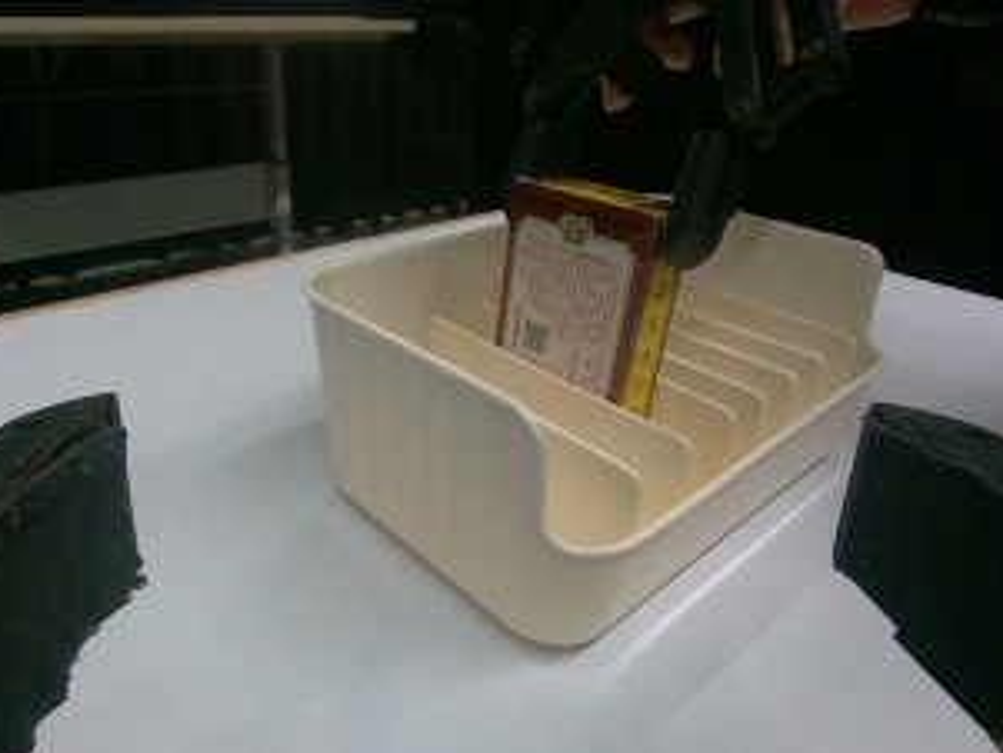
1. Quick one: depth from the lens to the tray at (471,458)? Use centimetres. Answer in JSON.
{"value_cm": 21.1}
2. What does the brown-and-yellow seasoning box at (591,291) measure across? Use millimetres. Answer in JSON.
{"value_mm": 63}
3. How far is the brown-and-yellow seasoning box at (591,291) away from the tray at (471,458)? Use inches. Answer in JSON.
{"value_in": 3.1}
